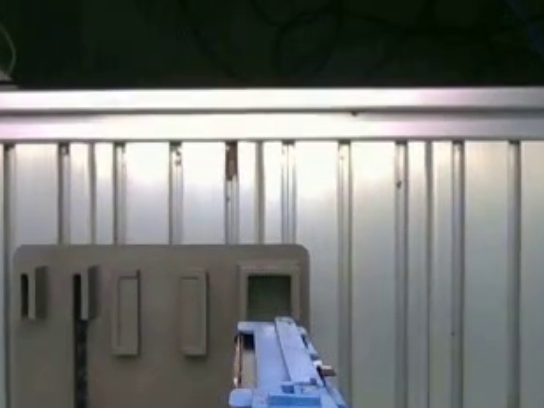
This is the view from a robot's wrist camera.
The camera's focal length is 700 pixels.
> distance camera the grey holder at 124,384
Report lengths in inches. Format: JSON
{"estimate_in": 18.9}
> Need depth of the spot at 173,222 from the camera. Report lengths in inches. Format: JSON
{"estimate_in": 19.6}
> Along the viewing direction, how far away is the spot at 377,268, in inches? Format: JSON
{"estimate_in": 19.6}
